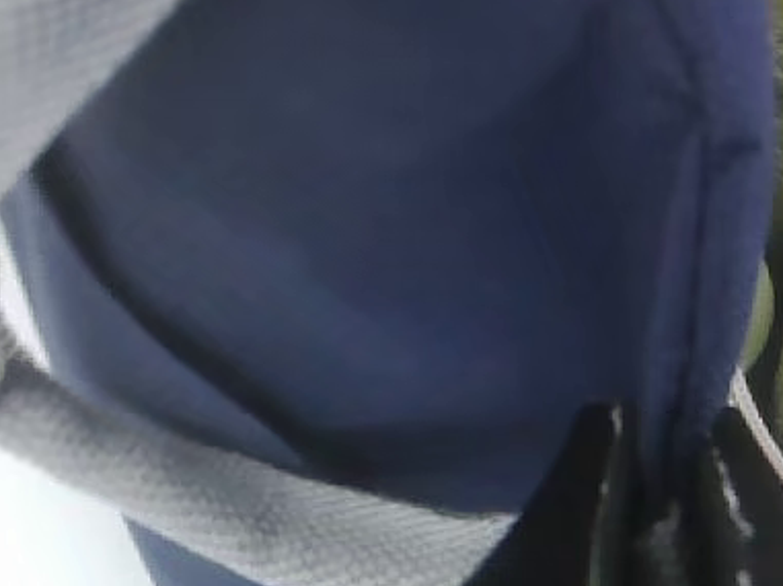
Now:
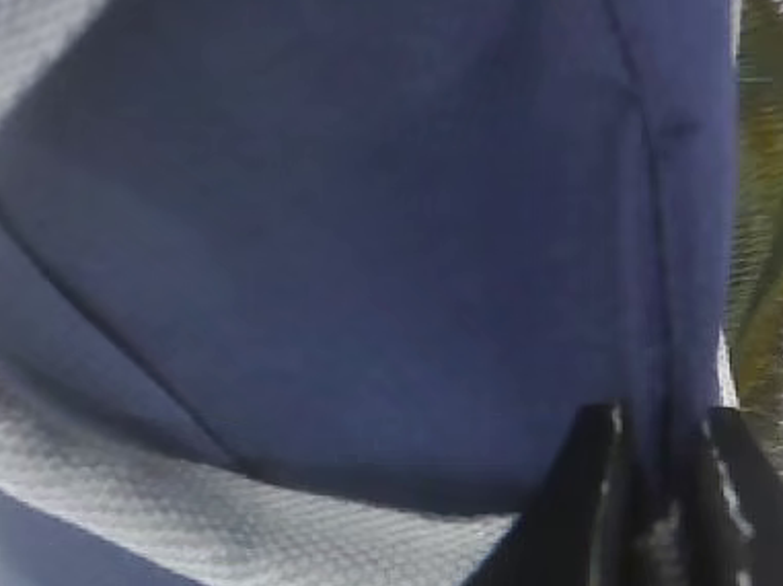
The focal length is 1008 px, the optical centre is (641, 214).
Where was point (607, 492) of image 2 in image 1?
on the gripper
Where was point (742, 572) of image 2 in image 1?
on the gripper
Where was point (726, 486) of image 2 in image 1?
on the gripper
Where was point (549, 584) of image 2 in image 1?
on the gripper
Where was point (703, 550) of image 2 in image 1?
on the gripper
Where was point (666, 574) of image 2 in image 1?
on the gripper
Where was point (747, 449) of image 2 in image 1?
on the gripper
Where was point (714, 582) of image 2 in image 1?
on the gripper
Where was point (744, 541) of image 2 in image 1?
on the gripper
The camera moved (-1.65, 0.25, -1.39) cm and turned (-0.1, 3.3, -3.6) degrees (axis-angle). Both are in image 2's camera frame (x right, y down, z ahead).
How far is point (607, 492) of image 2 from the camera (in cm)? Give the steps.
In image 1: it moves with the camera, so can't triangulate
Estimated depth: about 9.5 cm
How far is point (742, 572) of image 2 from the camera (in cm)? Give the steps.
In image 1: it moves with the camera, so can't triangulate
Estimated depth: about 8.2 cm
